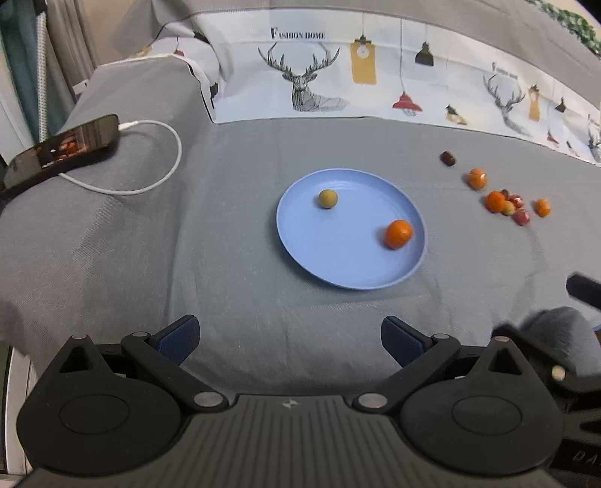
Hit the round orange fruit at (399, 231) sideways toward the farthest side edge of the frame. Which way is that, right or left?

Left.

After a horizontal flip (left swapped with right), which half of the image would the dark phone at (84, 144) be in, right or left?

Right.

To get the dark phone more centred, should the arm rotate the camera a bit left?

Yes.

